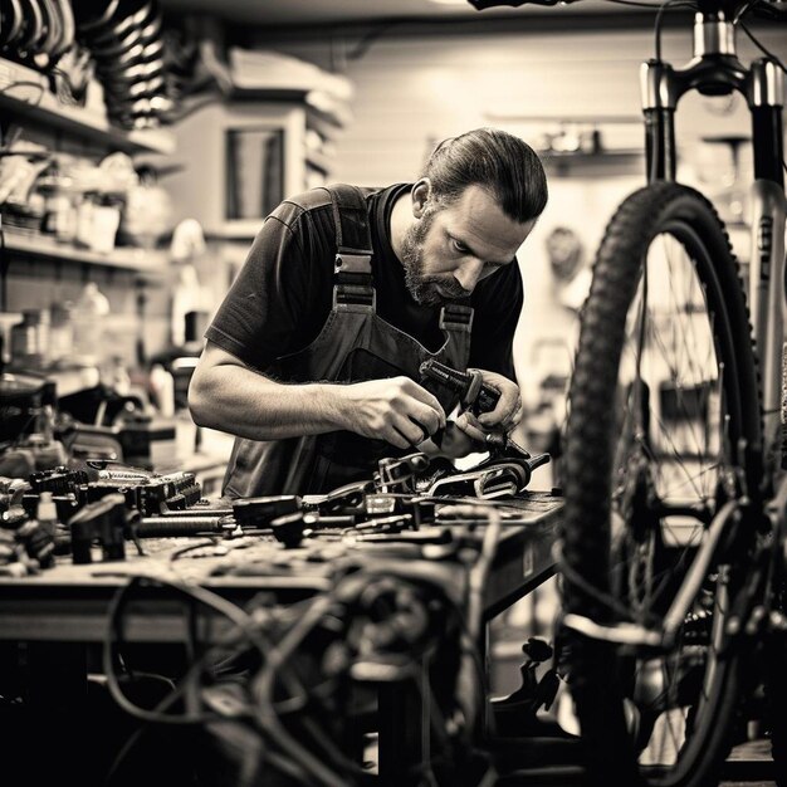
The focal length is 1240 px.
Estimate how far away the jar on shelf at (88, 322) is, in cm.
499.6
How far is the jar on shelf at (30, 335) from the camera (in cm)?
435.5
